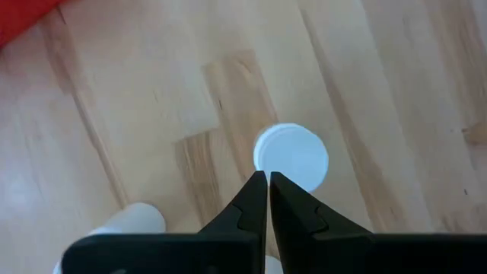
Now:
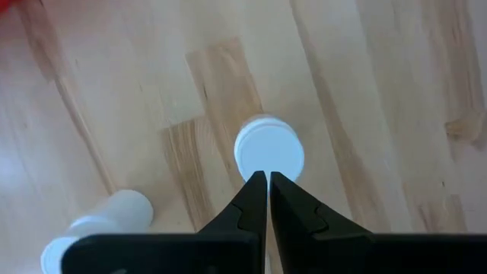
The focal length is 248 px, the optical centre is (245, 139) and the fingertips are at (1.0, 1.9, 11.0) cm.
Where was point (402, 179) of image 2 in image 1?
[422, 188]
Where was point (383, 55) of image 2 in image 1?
[395, 64]
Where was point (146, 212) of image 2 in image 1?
[158, 225]
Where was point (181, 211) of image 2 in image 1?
[195, 224]
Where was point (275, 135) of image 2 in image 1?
[295, 142]
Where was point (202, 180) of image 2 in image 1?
[217, 193]
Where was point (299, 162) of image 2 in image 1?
[320, 173]
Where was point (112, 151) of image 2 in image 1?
[125, 164]
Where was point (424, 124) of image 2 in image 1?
[440, 131]
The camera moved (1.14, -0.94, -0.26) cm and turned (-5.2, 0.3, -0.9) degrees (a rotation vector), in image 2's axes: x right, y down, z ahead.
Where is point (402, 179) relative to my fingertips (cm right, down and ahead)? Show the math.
Same point in image 1: (422, 188)
Lens distortion: small
Corrected for the turn = (422, 188) rotated by (5.2, -0.3, 0.9) degrees = (417, 168)
Disparity in x = 417 - 402 = 15 px
Pixels from centre = 417 - 245 = 172 px
Depth = (focal length · move right - pixels from centre · move ahead) / disparity = (248 · 1.14 - 172 · (-0.26)) / 15 = (282.72 - (-44.72)) / 15 = 327.44 / 15 = 21.8 cm
Right of the camera = (x - centre x) · depth / focal length = (402 - 245) · 21.8 / 248 = 13.8 cm
Down from the camera = (y - centre y) · depth / focal length = (179 - 139) · 21.8 / 248 = 3.5 cm
Offset = (right, down, depth) - fingertips = (13.8, 3.5, 21.8) - (1.0, 1.9, 11.0) = (12.8, 1.6, 10.8) cm
Would the fingertips close on that exact spot? no
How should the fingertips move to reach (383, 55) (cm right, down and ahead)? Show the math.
Same point in image 1: (395, 64)
Lens distortion: small
Corrected for the turn = (395, 64) rotated by (5.2, -0.3, 0.9) degrees = (399, 41)
Disparity in x = 399 - 383 = 16 px
Pixels from centre = 399 - 245 = 154 px
Depth = (focal length · move right - pixels from centre · move ahead) / disparity = (248 · 1.14 - 154 · (-0.26)) / 16 = (282.72 - (-40.04)) / 16 = 322.76 / 16 = 20.2 cm
Right of the camera ≈ 11.4 cm
Down from the camera ≈ -6.9 cm
Offset = (right, down, depth) - fingertips = (11.4, -6.9, 20.2) - (1.0, 1.9, 11.0) = (10.4, -8.8, 9.2) cm
Would the fingertips close on that exact spot? no
